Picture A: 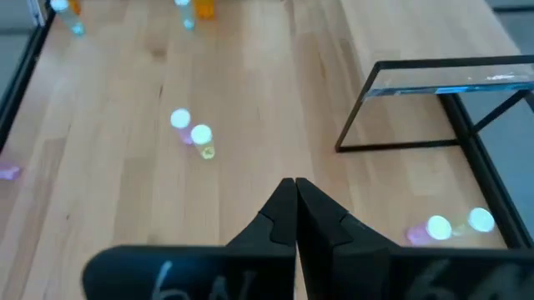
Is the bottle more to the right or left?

Left.

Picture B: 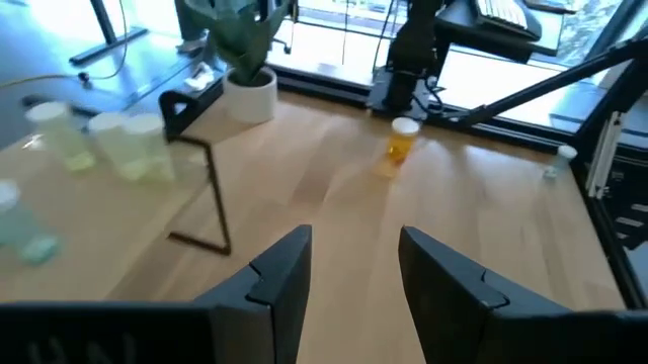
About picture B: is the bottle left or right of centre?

Left.

